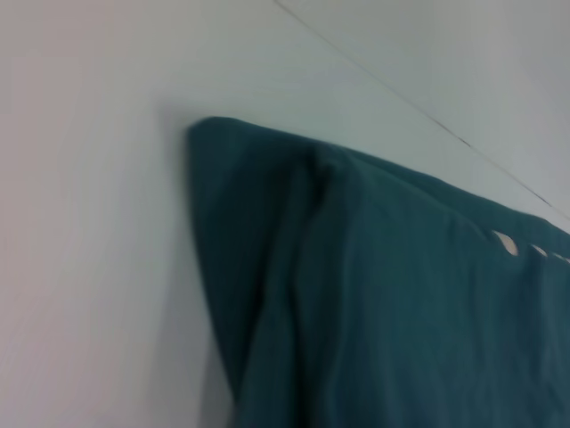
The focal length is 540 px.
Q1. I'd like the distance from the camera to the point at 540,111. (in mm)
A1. About 549 millimeters.

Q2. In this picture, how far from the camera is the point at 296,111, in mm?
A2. About 270 millimeters.

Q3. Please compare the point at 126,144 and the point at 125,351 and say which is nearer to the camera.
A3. The point at 125,351.

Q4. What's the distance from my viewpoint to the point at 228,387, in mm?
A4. About 183 millimeters.

